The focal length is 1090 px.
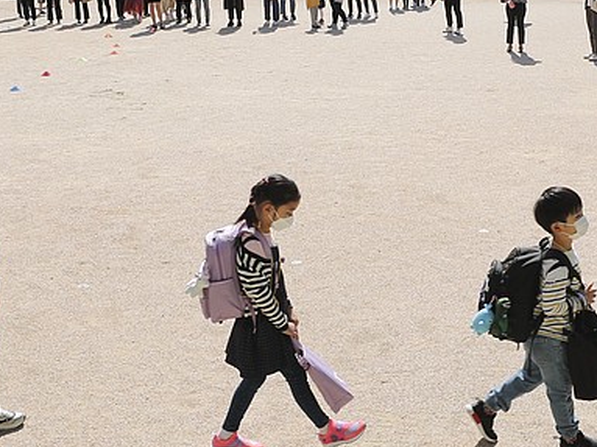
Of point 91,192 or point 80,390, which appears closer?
point 80,390

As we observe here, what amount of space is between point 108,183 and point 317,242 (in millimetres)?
2710

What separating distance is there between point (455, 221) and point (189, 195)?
2425mm

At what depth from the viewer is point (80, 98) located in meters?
14.7

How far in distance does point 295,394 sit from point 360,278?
2371 millimetres

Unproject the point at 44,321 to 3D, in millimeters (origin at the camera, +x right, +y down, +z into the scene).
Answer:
(-1551, 607, 6812)

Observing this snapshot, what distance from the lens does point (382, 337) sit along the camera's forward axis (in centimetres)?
637

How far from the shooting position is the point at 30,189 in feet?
32.5

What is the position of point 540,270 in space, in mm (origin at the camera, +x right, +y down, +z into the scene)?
(1019, 197, 4525)

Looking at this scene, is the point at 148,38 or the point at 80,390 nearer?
the point at 80,390

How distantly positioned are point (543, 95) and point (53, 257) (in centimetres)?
804

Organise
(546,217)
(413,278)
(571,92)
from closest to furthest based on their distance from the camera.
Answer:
(546,217), (413,278), (571,92)

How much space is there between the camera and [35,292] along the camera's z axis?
732cm

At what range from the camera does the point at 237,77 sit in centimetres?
1650

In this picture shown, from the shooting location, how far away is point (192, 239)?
27.3 feet

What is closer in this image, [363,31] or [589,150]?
[589,150]

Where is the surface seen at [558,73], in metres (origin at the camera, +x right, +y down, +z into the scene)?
(3.86, -2.21, 15.99)

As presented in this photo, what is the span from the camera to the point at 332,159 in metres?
10.7

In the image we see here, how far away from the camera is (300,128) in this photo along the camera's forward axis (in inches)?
485

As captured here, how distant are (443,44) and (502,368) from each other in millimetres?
15155

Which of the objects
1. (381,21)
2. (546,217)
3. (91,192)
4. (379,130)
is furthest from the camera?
(381,21)

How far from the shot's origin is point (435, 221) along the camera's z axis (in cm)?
853

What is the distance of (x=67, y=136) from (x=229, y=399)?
277 inches
